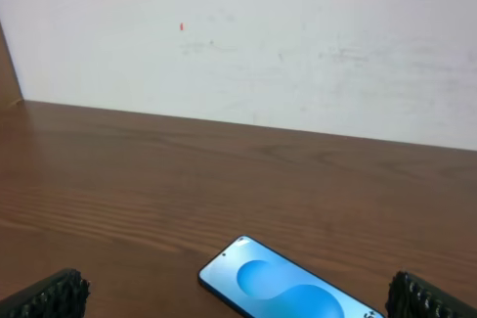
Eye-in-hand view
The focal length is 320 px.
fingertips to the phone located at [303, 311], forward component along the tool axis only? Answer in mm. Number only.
118

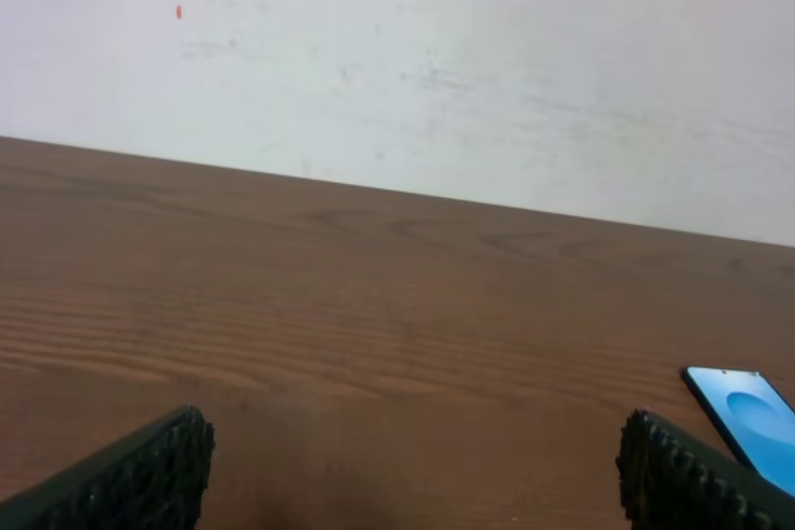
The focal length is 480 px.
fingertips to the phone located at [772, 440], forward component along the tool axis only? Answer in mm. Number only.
182

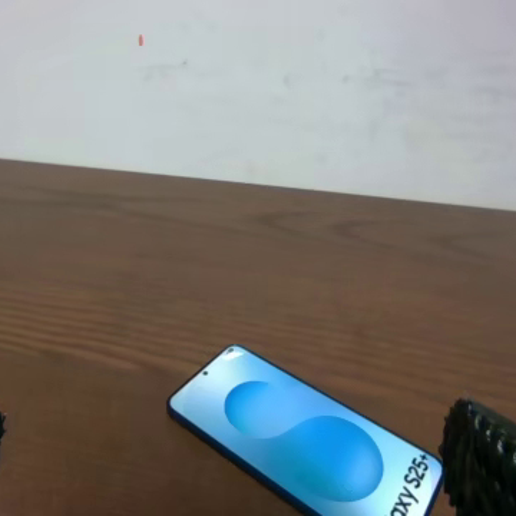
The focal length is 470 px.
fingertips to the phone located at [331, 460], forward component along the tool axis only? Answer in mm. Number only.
116

